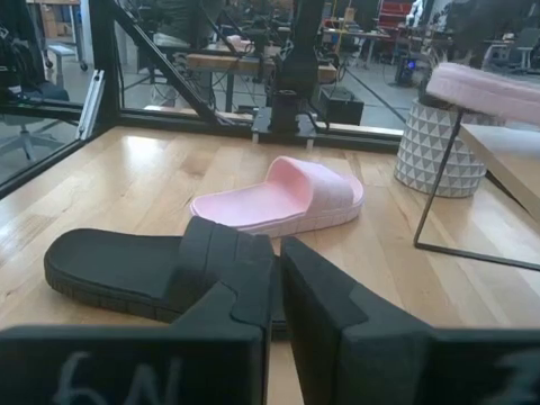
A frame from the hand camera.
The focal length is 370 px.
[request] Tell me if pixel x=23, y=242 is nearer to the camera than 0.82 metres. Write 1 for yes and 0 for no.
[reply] 1
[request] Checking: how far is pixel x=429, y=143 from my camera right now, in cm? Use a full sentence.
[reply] Pixel x=429, y=143 sits 55.2 centimetres from the camera.
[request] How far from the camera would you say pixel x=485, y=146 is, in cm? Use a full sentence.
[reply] The z-distance from the camera to pixel x=485, y=146 is 30.3 centimetres.
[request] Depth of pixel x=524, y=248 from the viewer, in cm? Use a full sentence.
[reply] Measured from the camera, pixel x=524, y=248 is 46.6 centimetres away.
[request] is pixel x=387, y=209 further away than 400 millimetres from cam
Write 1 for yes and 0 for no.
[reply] 1
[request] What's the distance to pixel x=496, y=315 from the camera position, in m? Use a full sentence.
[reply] The depth of pixel x=496, y=315 is 0.352 metres.
